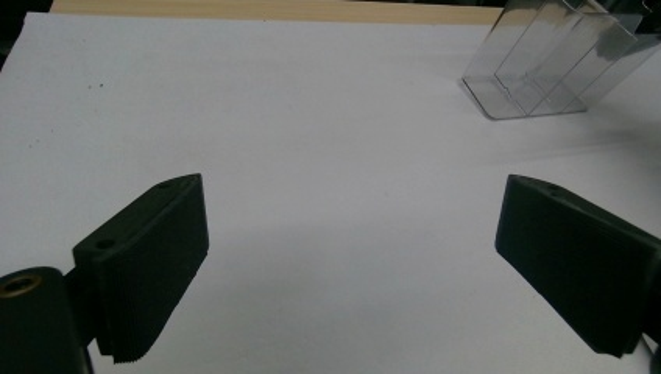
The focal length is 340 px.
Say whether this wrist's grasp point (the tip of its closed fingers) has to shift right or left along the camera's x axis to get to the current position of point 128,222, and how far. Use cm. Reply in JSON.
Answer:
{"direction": "left", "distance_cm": 5.1}

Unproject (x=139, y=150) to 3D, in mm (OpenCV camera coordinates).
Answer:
(-124, -24, 218)

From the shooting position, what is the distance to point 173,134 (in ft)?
0.757

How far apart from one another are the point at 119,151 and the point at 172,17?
19.9 centimetres

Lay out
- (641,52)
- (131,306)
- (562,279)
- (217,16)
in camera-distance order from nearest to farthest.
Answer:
(131,306) → (562,279) → (641,52) → (217,16)

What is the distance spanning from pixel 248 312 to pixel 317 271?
42mm

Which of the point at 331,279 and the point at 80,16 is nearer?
the point at 331,279

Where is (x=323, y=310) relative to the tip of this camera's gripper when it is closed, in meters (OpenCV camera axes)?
(-0.013, 0.057, 0.063)

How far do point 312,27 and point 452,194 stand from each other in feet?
0.742

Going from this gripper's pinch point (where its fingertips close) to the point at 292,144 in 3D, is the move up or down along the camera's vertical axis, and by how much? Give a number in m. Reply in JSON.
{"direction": "up", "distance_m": 0.039}

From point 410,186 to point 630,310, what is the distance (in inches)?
6.90

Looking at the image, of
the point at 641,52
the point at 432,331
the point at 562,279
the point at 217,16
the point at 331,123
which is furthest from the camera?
the point at 217,16

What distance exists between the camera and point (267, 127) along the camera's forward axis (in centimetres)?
25.1

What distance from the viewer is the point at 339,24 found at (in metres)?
0.362

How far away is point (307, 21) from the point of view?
0.353 metres

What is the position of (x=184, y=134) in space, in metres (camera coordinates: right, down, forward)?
(-0.101, -0.036, 0.232)

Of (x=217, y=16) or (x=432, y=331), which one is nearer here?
(x=432, y=331)

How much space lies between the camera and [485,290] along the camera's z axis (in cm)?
19.9

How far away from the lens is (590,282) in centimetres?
7.5

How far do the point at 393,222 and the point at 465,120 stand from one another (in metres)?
0.138

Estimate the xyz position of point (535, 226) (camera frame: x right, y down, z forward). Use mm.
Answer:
(55, 11, 90)

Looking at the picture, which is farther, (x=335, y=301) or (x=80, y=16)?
(x=80, y=16)

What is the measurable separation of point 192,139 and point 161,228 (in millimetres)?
176

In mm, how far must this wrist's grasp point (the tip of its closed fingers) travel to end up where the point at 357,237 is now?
97

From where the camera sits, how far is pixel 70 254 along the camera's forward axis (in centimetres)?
17.1

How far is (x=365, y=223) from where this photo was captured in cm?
21.5

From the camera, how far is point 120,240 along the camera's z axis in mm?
63
